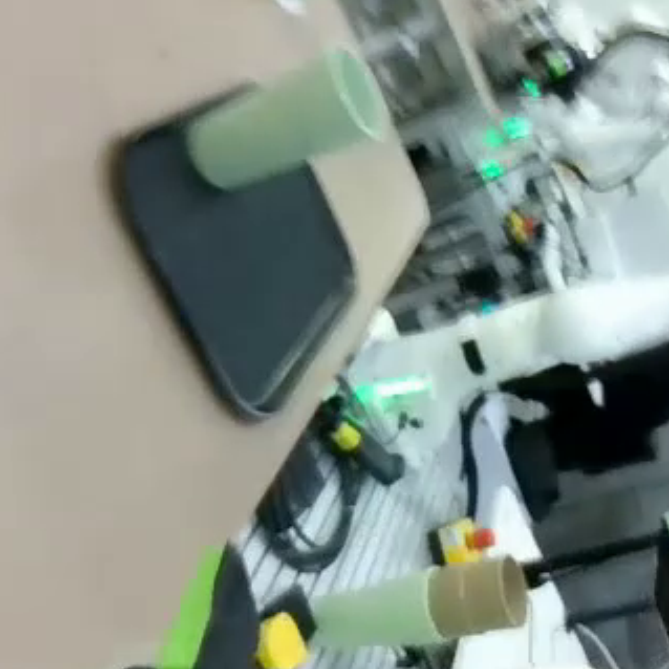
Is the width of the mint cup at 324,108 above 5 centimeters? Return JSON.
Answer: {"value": true}
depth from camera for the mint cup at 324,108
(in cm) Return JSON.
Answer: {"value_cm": 60.3}
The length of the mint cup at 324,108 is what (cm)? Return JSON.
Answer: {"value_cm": 17.7}
